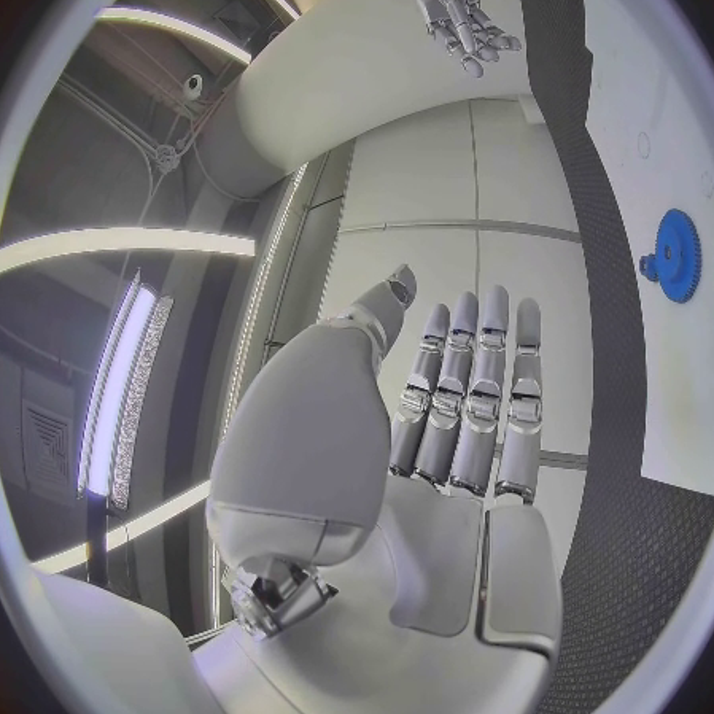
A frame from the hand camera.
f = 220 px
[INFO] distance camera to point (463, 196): 0.96 m
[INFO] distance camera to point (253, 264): 1.46 m
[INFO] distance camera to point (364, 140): 1.46 m
